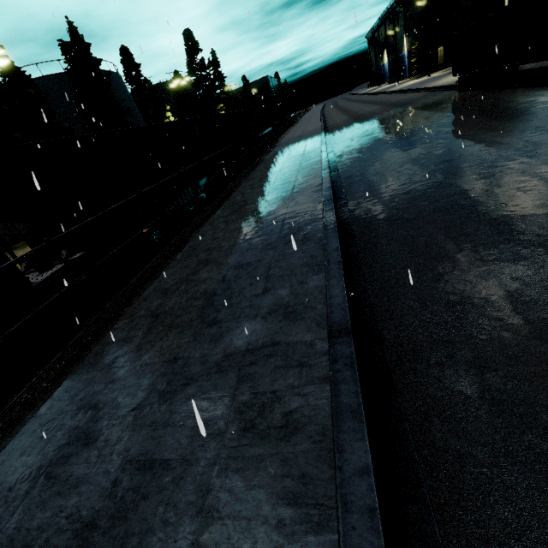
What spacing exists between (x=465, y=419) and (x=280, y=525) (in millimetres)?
2000

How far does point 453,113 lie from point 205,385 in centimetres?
1886

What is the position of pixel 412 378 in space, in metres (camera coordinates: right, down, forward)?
(1.64, 1.24, 3.25)

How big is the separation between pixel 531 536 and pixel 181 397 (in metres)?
3.67

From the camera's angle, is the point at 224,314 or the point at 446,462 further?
the point at 224,314

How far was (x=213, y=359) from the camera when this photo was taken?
4293mm

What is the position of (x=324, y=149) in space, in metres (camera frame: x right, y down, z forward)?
(3.26, -7.96, 17.52)

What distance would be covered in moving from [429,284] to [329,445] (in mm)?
3085

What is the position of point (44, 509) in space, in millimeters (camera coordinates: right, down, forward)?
(-2593, 2670, 3102)

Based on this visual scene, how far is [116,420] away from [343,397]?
10.5 ft

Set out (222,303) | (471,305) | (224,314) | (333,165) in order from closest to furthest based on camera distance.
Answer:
(471,305)
(224,314)
(222,303)
(333,165)

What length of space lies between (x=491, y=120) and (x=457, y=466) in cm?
1425

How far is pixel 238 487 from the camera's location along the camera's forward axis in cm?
263

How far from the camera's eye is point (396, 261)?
5.32m

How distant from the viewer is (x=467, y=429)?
2.64 m

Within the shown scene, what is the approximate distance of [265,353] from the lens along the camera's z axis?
4.02m

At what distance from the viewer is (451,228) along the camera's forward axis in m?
5.66

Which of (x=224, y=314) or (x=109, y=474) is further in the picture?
(x=224, y=314)

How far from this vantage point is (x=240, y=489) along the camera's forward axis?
262 cm

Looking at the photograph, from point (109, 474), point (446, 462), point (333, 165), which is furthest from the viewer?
point (333, 165)

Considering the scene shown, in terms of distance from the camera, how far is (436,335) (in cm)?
364

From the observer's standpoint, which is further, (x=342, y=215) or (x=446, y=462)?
(x=342, y=215)

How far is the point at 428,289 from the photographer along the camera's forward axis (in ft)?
14.4
